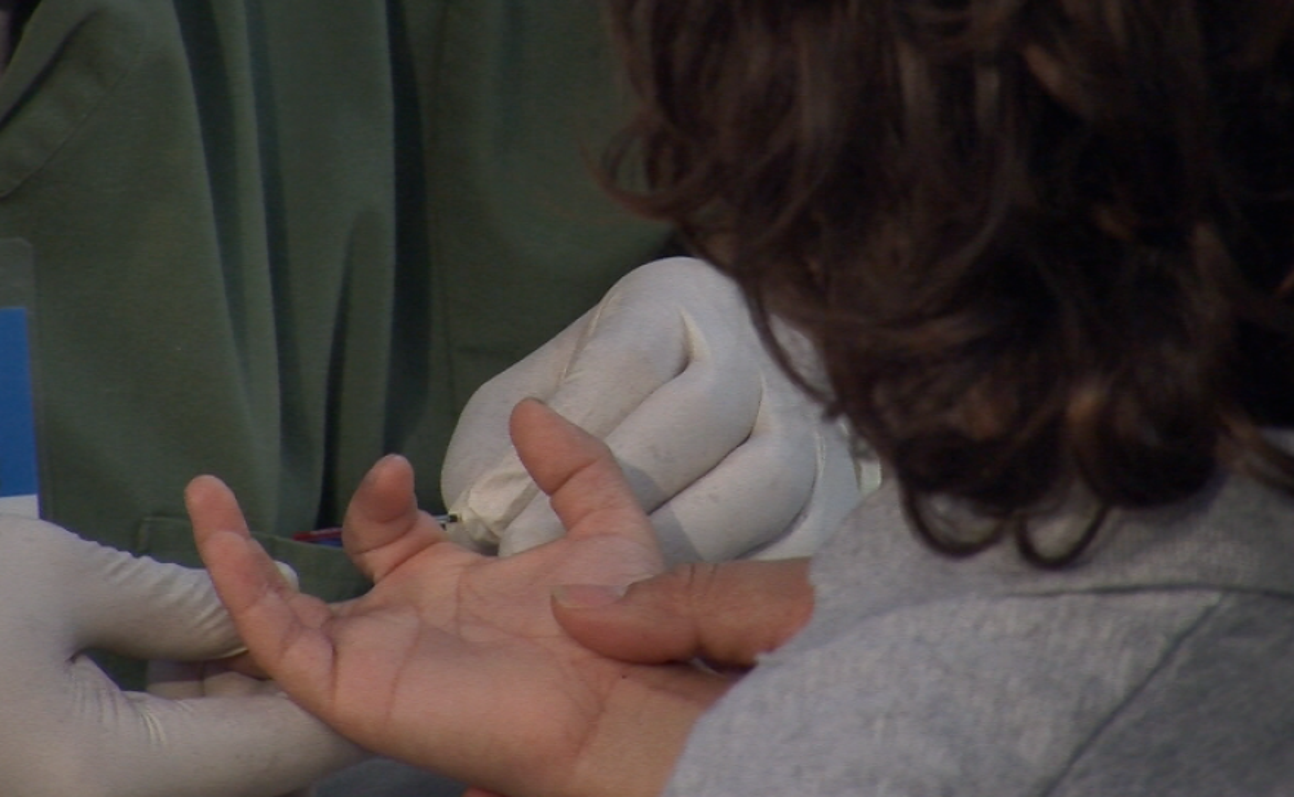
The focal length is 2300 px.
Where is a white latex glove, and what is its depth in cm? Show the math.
Position in the image: (665, 425)
Edges: (459, 419), (844, 434)
Size in the image = sqrt((844 - 459)^2 + (434 - 419)^2) = 385 px
Physical size: about 10.5 cm
Distance = focal length * physical size / size in the image = 2300 * 10.5 / 385 = 62.7 cm
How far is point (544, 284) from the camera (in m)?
0.691
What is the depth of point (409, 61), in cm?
68.8
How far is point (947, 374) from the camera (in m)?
0.424
